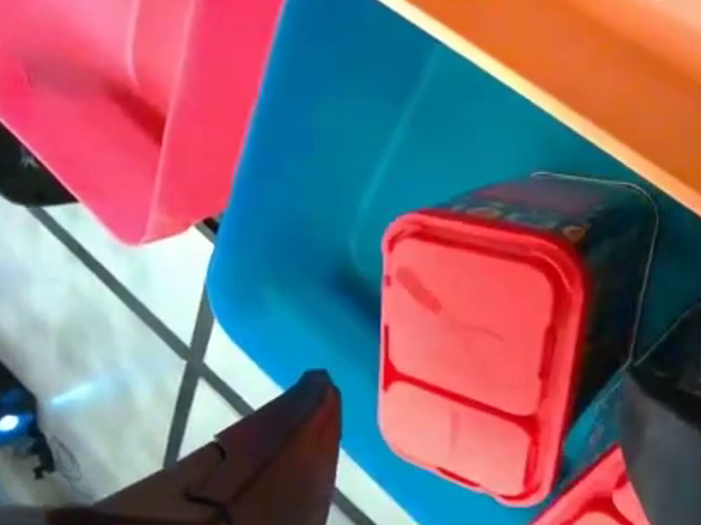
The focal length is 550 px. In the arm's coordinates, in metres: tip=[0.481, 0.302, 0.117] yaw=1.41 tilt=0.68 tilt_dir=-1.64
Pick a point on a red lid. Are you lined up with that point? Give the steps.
Red lid: at (483, 278)
Spot straight below the gripper: (503, 378)
Gap right in the image ≈ -0.006 m
Gap up in the image ≈ 0.021 m
Image right, in the arm's axes = (cos(yaw), sin(yaw)) = (cos(1.41), sin(1.41)) = (0.160, 0.987)
Image up, in the arm's axes = (-sin(yaw), cos(yaw)) = (-0.987, 0.160)
Move = gap right × image right + gap up × image up = -0.006 × (0.160, 0.987) + 0.021 × (-0.987, 0.160) = (-0.022, -0.003) m
Target = tip + move = (0.481, 0.302) + (-0.022, -0.003) = (0.459, 0.299) m
Distance to move = √((-0.022)² + (-0.003)²) = 0.022 m
Lined up (within 0.02 m)? 0.022 ≥ 0.02, so no
